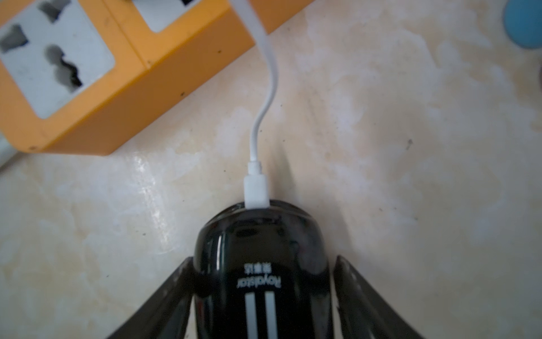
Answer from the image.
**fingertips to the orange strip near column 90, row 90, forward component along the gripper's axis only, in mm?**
Around 9 millimeters forward.

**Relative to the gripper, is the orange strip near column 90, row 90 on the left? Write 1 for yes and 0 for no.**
1

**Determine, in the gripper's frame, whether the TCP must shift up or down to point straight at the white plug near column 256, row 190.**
It's up.

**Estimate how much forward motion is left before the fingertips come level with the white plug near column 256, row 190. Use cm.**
Approximately 0.6 centimeters.

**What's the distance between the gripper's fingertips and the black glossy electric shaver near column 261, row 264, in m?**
About 0.028 meters.

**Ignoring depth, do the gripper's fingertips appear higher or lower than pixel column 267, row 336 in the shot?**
In the shot, the gripper's fingertips appear higher than pixel column 267, row 336.

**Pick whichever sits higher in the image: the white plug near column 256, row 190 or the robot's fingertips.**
The white plug near column 256, row 190 is higher in the image.

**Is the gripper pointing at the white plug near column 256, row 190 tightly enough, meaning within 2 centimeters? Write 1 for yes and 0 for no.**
0

